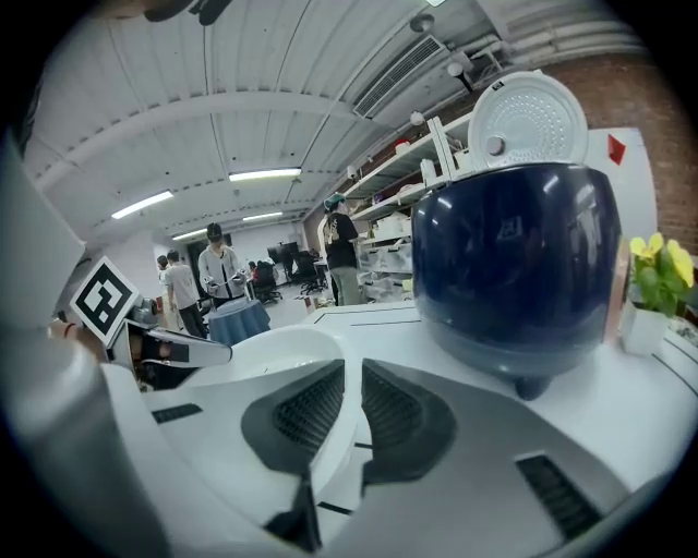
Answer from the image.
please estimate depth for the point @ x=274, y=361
0.6 ft
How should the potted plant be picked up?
By its pot, gently, keeping it upright.
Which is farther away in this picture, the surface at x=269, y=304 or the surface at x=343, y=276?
the surface at x=269, y=304
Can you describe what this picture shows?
A fisheye view past a gripper's two jaws shows a white table with a white dish, a dark blue rounded appliance with its lid up and a potted plant, while people stand in a workshop-like room with shelves behind.
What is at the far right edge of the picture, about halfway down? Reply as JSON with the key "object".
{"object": "potted plant with yellow flowers"}
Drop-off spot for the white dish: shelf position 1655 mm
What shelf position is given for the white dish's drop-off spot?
The shelf position given is 1655 mm.
